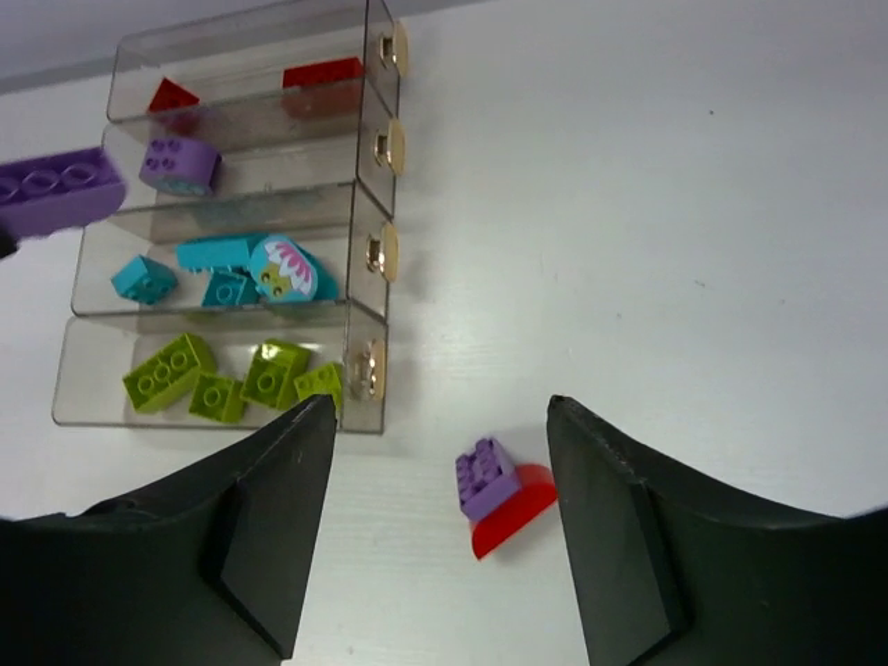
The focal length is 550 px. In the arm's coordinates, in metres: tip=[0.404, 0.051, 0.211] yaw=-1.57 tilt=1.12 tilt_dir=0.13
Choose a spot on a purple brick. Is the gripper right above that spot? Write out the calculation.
Purple brick: pixel (489, 482)
Going straight down, the gripper lands at: (529, 441)
Gap right in the image ≈ -0.016 m
Gap up in the image ≈ -0.024 m
Image right, in the arm's axes = (cos(yaw), sin(yaw)) = (cos(-1.57), sin(-1.57)) = (0.001, -1.000)
Image up, in the arm's axes = (-sin(yaw), cos(yaw)) = (1.000, 0.001)
Move = gap right · image right + gap up · image up = -0.016 · (0.001, -1.000) + (-0.024) · (1.000, 0.001) = (-0.024, 0.016) m
Goal = tip + move = (0.404, 0.051) + (-0.024, 0.016) = (0.380, 0.067) m
Length of the move = √((-0.024)² + 0.016²) = 0.029 m
Lined up (within 0.02 m)? 0.029 ≥ 0.02, so no
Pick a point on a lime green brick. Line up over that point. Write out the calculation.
Lime green brick: pixel (164, 378)
Going straight down, the gripper lands at: (529, 441)
Gap right in the image ≈ -0.267 m
Gap up in the image ≈ 0.047 m
Image right, in the arm's axes = (cos(yaw), sin(yaw)) = (cos(-1.57), sin(-1.57)) = (0.001, -1.000)
Image up, in the arm's axes = (-sin(yaw), cos(yaw)) = (1.000, 0.001)
Move = gap right · image right + gap up · image up = -0.267 · (0.001, -1.000) + 0.047 · (1.000, 0.001) = (0.047, 0.267) m
Goal = tip + move = (0.404, 0.051) + (0.047, 0.267) = (0.451, 0.318) m
Length of the move = √(0.047² + 0.267²) = 0.271 m
Lined up to begin with (within 0.02 m)? 0.271 ≥ 0.02, so no
